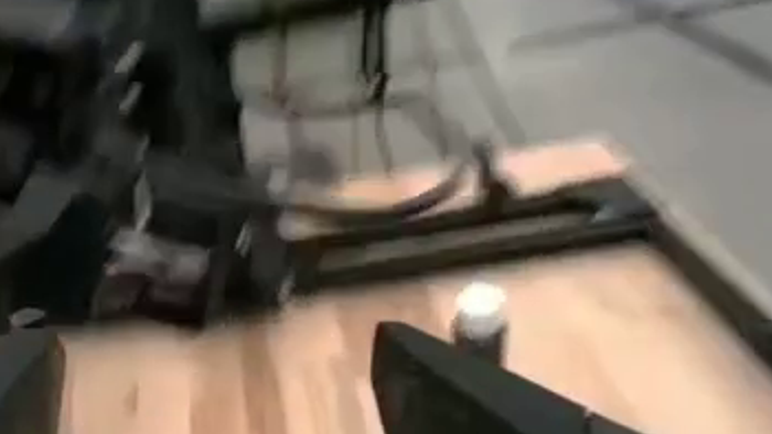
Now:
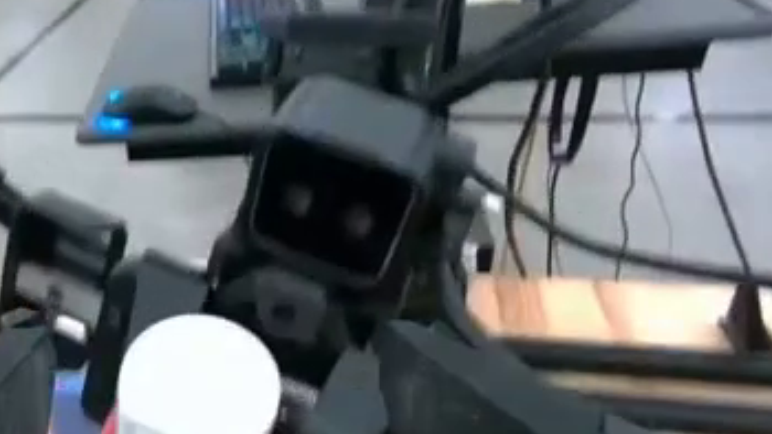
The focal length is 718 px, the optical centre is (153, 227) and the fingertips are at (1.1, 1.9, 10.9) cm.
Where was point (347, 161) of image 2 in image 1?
[13, 41]
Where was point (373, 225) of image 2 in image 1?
[52, 91]
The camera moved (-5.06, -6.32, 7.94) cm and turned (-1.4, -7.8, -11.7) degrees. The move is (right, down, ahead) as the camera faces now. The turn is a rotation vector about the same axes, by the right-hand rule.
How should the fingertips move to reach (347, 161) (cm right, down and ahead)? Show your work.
In image 1: (13, 41)
Lens distortion: small
Without the rotation = (13, 41) rotated by (1.4, 7.8, 11.7) degrees = (153, 10)
Parallax in x = 153 − 347 = -194 px
Pixels from centre = 153 − 153 = 0 px
Depth = (focal length × move right − pixels from centre × move ahead) ÷ parallax = (718 × (-5.06) − 0 × 7.94) ÷ (-194) = (-3633.08 − 0) ÷ (-194) = -3633.08 ÷ (-194) = 18.7 cm
Right of the camera = (x − centre x) × depth ÷ focal length = (347 − 153) × 18.7 ÷ 718 = 5.1 cm
Down from the camera = (y − centre y) × depth ÷ focal length = (161 − 227) × 18.7 ÷ 718 = -1.7 cm
Offset = (right, down, depth) − fingertips = (5.1, -1.7, 18.7) − (1.1, 1.9, 10.9) = (4.0, -3.6, 7.8) cm
Between the fingers? no
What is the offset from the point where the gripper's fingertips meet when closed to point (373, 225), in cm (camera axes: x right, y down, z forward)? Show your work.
In image 1: (52, 91)
Lens distortion: small
Without the rotation = (52, 91) rotated by (1.4, 7.8, 11.7) degrees = (181, 66)
Parallax in x = 181 − 373 = -192 px
Pixels from centre = 181 − 153 = 28 px
Depth = (focal length × move right − pixels from centre × move ahead) ÷ parallax = (718 × (-5.06) − 28 × 7.94) ÷ (-192) = (-3633.08 − 222.32) ÷ (-192) = -3855.4 ÷ (-192) = 20.1 cm
Right of the camera = (x − centre x) × depth ÷ focal length = (373 − 153) × 20.1 ÷ 718 = 6.2 cm
Down from the camera = (y − centre y) × depth ÷ focal length = (225 − 227) × 20.1 ÷ 718 = -0.1 cm
Offset = (right, down, depth) − fingertips = (6.2, -0.1, 20.1) − (1.1, 1.9, 10.9) = (5.1, -2.0, 9.2) cm
Between the fingers? no
